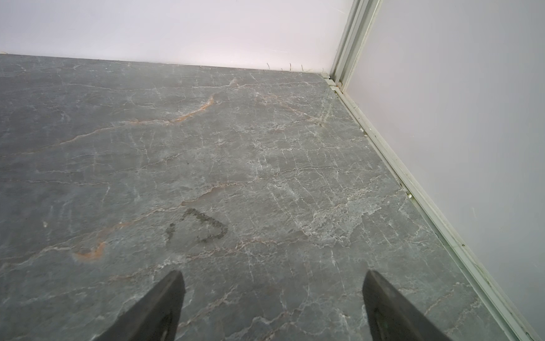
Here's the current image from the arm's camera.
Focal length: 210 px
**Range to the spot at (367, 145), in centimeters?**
29.6 cm

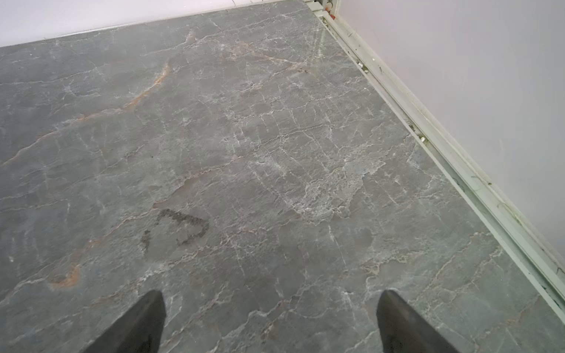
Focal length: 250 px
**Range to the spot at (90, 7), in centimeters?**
31.9 cm

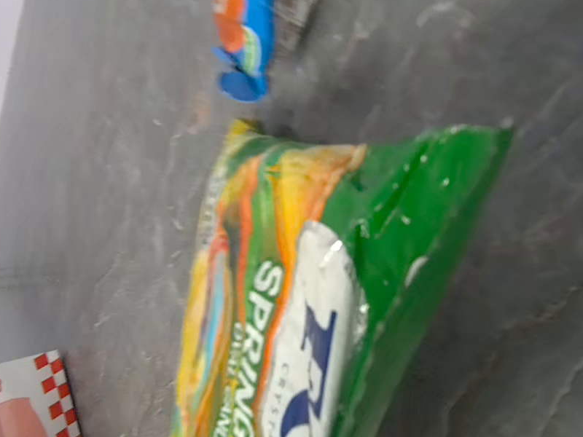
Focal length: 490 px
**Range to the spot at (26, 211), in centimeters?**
52.6 cm

